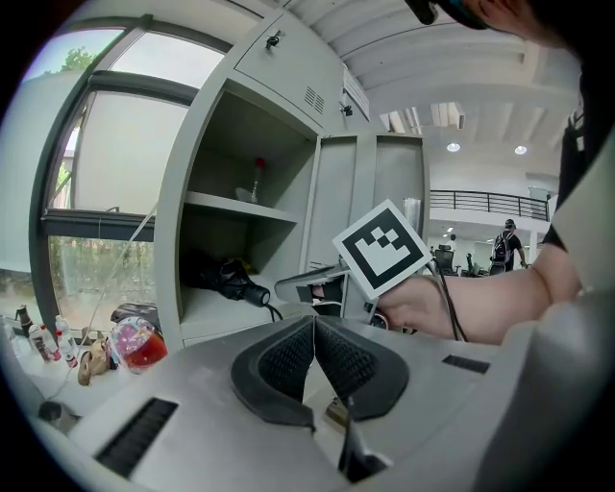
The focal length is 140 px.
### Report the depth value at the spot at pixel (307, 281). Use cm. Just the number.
16

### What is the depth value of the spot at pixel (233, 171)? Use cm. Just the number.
51

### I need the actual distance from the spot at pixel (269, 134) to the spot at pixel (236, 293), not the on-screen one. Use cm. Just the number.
41

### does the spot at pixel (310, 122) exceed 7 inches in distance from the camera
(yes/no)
yes

